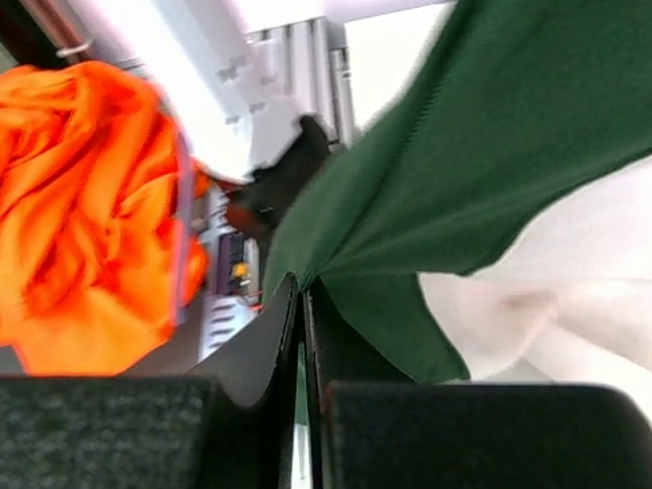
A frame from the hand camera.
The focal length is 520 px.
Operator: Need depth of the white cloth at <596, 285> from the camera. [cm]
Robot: I'd say 37.2 cm.
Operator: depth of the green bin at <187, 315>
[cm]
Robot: There isn't a green bin in this view.
